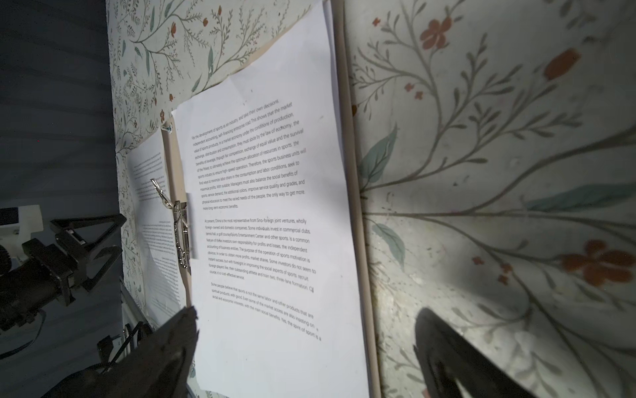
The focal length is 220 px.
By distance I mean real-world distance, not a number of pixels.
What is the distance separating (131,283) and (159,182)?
0.322 m

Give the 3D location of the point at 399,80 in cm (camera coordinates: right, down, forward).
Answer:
(4.8, -5.5, 11.6)

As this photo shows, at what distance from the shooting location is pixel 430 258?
113 mm

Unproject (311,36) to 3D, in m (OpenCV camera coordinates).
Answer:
(0.003, -0.095, 0.144)

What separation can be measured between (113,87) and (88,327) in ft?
1.837

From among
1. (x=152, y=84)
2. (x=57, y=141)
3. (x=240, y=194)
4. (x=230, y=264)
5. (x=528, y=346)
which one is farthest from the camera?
(x=57, y=141)

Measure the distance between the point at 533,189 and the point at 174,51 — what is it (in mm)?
359

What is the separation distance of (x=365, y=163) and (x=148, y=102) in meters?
0.375

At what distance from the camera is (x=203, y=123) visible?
0.237 m

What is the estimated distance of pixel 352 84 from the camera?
0.132 m

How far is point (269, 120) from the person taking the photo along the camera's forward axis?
173mm

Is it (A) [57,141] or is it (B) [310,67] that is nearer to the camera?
(B) [310,67]

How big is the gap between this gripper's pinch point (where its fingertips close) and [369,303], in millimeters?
55

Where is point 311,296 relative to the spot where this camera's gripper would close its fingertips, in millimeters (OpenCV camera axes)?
(4, 19, 67)

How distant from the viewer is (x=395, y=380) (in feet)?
0.426

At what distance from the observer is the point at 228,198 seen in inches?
8.57

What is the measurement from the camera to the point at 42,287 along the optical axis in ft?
0.926

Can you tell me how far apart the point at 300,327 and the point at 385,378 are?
0.214 feet

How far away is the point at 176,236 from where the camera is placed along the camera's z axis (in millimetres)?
294

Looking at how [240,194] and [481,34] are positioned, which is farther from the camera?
[240,194]

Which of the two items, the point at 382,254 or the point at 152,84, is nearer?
the point at 382,254

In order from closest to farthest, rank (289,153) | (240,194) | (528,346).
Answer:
(528,346), (289,153), (240,194)

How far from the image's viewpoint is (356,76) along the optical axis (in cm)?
13.0

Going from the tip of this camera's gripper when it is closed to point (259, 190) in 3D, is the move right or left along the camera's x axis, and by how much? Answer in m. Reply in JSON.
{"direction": "left", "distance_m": 0.039}

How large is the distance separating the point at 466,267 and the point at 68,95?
732 millimetres

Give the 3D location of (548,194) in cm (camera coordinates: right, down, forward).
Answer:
(9.3, 0.0, 8.6)

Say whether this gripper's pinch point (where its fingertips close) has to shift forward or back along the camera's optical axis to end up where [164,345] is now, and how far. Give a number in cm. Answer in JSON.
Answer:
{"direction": "back", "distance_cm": 2.3}
